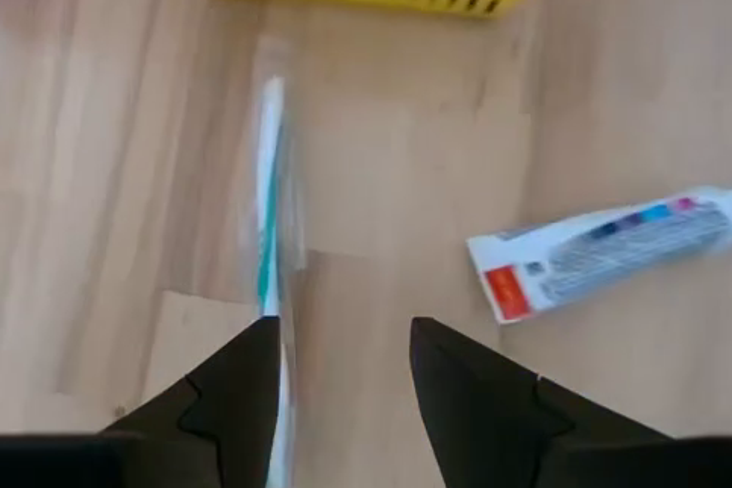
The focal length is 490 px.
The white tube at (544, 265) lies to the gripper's right.
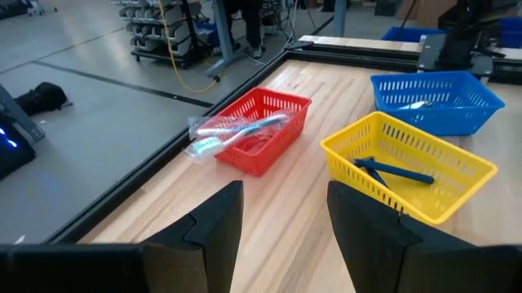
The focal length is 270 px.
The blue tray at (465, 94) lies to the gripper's right.
